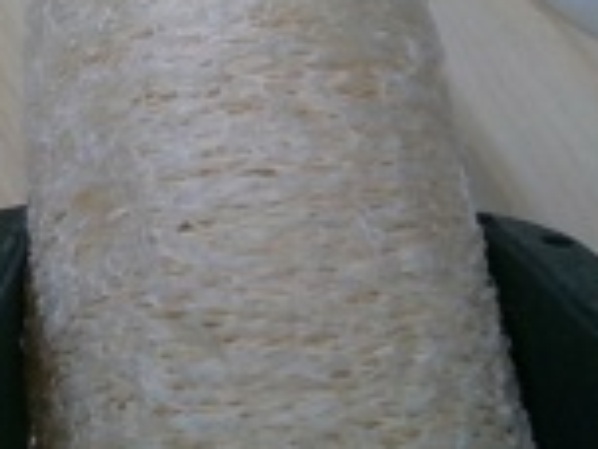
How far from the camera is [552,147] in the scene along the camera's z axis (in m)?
0.159

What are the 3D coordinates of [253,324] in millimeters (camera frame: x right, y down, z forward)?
(-3, 7, 60)

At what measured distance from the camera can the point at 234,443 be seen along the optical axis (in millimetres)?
58

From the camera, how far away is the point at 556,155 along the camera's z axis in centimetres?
15.8

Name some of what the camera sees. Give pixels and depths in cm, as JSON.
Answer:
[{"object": "tan loofah roll", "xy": [261, 309], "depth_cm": 6.0}]

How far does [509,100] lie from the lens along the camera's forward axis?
16.2cm

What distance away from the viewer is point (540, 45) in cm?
16.7

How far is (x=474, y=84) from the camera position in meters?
0.162

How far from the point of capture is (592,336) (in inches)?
2.84

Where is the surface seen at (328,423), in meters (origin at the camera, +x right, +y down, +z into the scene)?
(0.002, 0.013, 0.059)

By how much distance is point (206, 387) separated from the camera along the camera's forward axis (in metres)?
0.059
